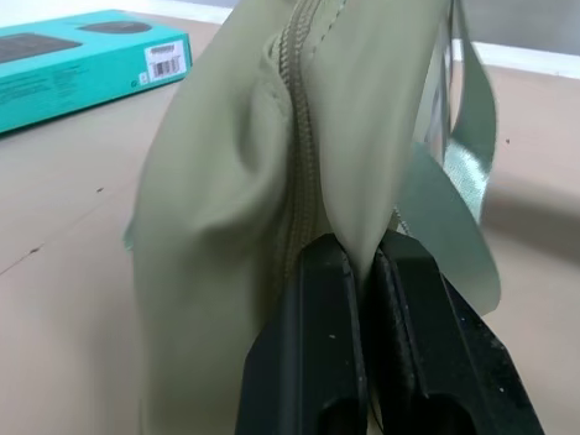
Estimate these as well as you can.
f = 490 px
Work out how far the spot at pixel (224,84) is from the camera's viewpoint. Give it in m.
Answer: about 0.107 m
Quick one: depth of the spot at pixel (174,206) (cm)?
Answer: about 9.2 cm
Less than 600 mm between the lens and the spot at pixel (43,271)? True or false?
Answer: true
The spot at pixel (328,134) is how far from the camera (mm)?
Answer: about 91 mm
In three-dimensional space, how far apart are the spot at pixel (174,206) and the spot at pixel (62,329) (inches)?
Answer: about 7.1 in
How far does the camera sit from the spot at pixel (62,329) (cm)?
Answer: about 23.9 cm
